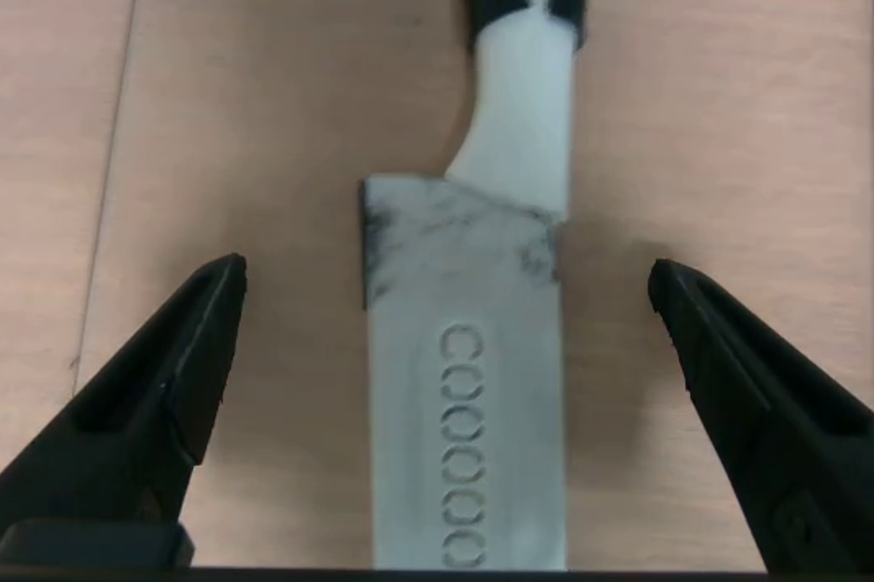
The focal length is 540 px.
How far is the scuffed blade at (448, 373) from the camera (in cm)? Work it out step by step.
Real size ≈ 4.3 cm
Endpoints: (372, 376), (562, 369)
Apparent size = √((562 − 372)² + (376 − 369)²) = 190 px
Depth = focal length × real size / apparent size = 540 × 4.3 / 190 = 12.2 cm
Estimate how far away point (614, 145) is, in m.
0.138
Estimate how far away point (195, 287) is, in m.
0.103
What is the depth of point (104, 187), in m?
0.134
